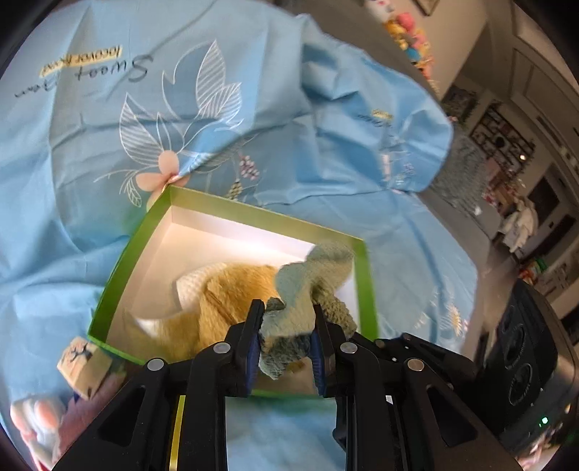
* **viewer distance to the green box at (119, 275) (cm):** 16.8
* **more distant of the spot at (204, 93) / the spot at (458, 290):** spot at (458, 290)
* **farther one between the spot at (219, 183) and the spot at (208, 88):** spot at (219, 183)
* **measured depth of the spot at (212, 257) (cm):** 28.1
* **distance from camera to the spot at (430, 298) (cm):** 37.2
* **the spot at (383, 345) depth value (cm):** 12.7
